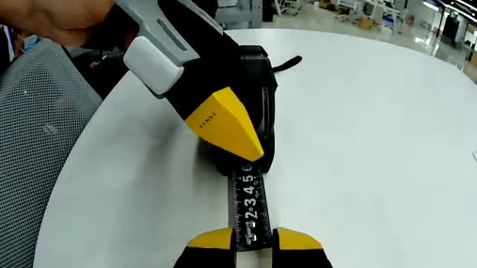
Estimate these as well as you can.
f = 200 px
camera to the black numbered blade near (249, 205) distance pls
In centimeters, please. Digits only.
12
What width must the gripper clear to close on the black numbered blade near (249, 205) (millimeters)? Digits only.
23
